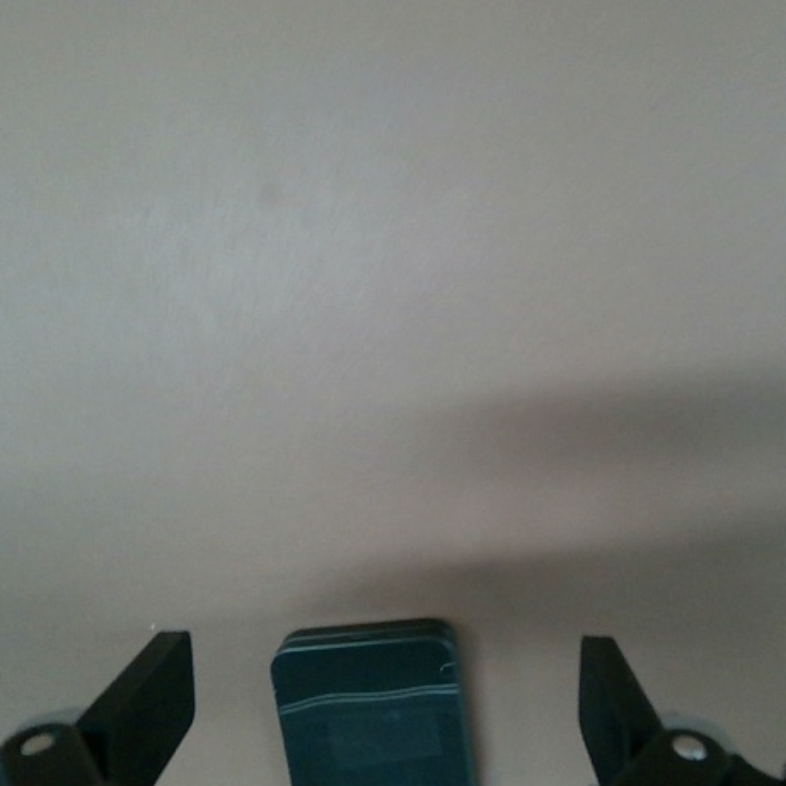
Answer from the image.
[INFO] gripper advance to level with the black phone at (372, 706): 78 millimetres
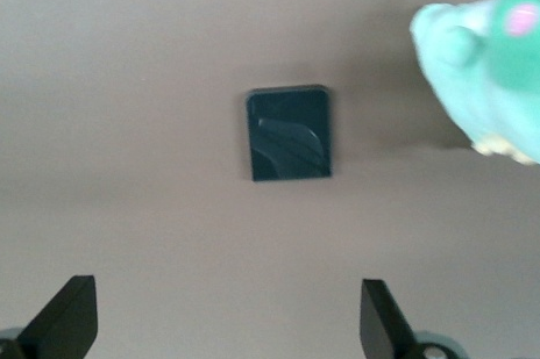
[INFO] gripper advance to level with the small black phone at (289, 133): 243 millimetres
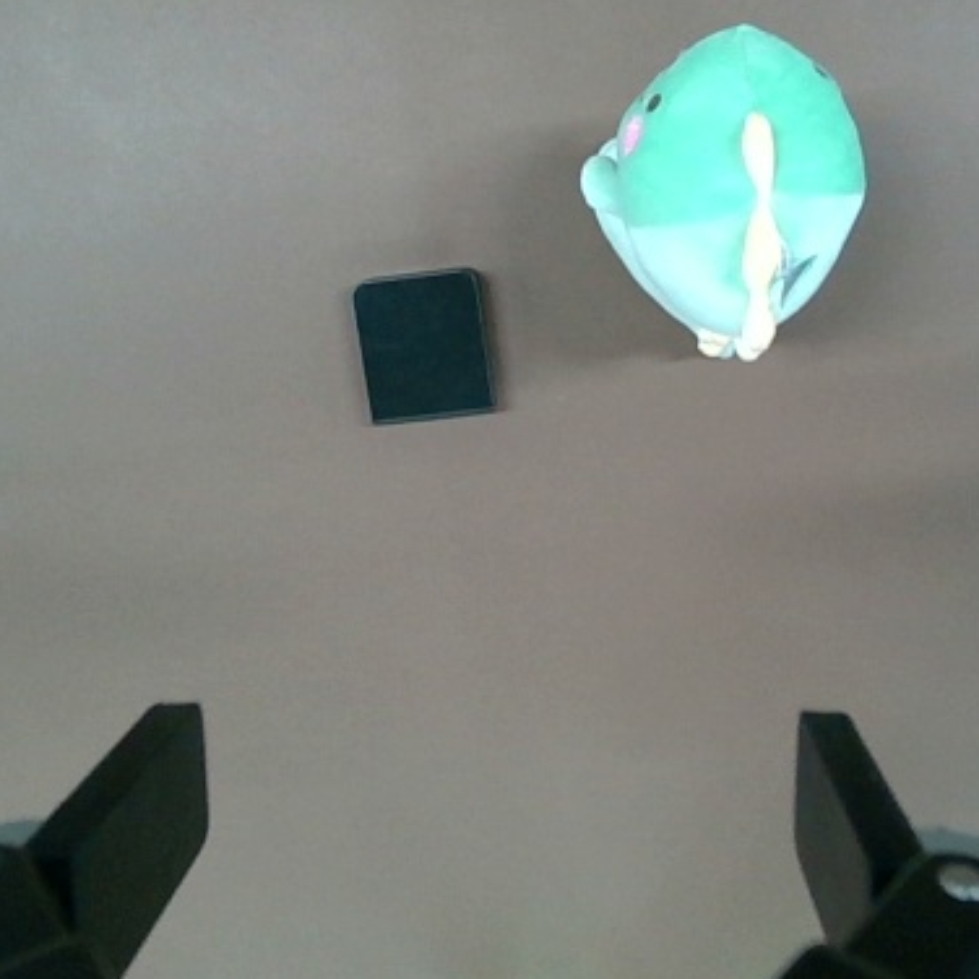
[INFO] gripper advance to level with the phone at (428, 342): 425 millimetres
